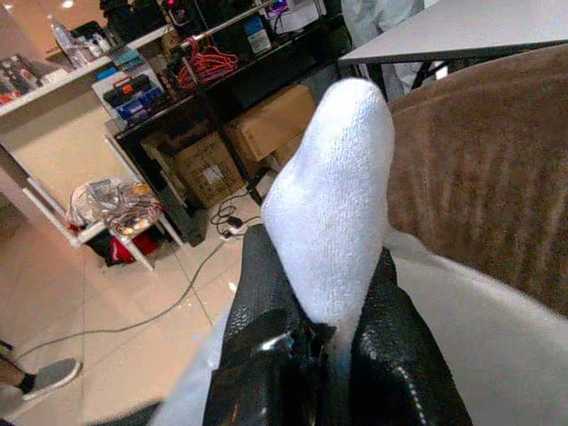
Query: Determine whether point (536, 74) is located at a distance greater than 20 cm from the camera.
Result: yep
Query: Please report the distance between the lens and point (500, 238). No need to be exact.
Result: Roughly 51 cm from the viewpoint.
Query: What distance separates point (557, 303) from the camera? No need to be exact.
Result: About 46 cm from the camera.
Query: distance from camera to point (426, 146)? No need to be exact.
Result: That's 58 cm.
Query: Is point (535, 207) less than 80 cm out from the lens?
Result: yep
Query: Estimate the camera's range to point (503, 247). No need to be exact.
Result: It's about 51 cm away.
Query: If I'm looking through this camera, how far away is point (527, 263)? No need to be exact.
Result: About 49 cm.
